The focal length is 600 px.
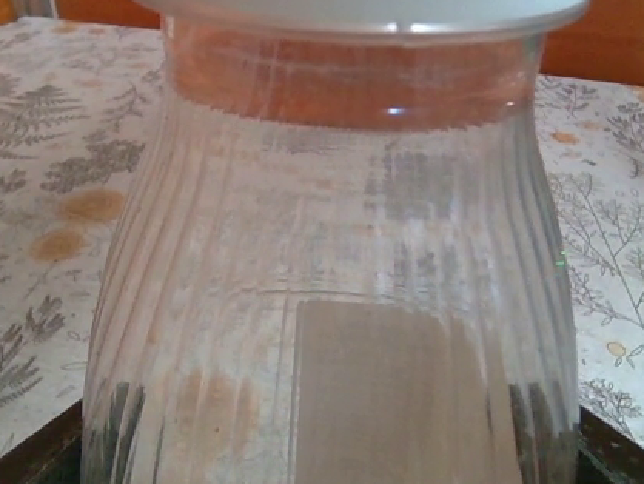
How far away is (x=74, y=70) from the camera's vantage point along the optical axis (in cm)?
54.7

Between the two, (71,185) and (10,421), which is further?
(71,185)

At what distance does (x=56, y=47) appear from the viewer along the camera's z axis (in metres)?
0.600

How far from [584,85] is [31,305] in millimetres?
507

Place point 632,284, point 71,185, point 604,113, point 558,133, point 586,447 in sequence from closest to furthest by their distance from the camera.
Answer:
point 586,447, point 632,284, point 71,185, point 558,133, point 604,113

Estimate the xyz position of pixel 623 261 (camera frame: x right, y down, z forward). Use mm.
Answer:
(165, 10, 332)

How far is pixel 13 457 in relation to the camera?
0.228 feet

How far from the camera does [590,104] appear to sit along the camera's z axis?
1.710 ft

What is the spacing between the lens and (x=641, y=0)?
572 mm

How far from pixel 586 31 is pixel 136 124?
45.2 centimetres

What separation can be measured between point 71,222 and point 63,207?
0.020 m

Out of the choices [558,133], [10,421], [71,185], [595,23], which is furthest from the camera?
[595,23]

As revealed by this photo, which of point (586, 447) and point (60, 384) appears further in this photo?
point (60, 384)

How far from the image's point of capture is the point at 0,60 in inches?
22.20

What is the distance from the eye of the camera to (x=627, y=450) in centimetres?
7.0

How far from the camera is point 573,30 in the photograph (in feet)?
1.971

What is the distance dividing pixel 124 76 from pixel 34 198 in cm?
21.7

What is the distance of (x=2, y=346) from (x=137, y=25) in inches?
21.96

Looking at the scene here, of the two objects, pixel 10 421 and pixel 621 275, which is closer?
pixel 10 421

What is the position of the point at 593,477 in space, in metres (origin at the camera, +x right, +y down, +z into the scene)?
(0.031, 0.027, 0.070)

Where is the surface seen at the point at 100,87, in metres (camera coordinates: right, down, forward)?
(-0.194, -0.136, 0.516)

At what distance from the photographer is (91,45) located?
609mm
